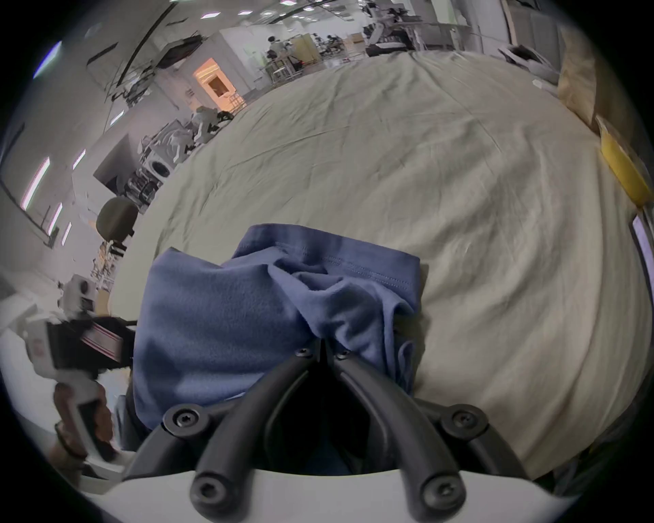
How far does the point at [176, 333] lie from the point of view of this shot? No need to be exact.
10 centimeters
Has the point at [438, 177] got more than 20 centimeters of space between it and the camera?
no
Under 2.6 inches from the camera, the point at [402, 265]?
no
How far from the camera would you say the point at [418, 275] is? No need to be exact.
10 centimeters
